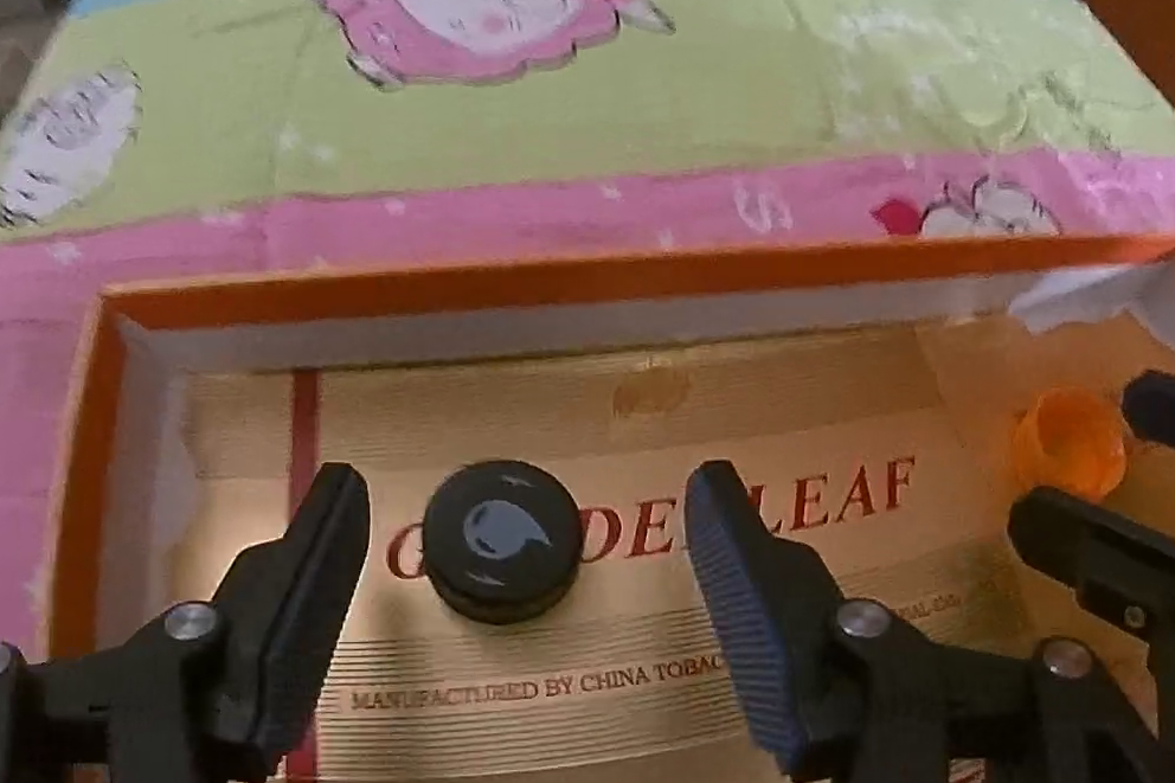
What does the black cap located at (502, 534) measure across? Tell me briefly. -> The black cap located at (502, 534): about 2.8 centimetres.
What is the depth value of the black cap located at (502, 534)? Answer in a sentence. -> It's about 12.4 centimetres away.
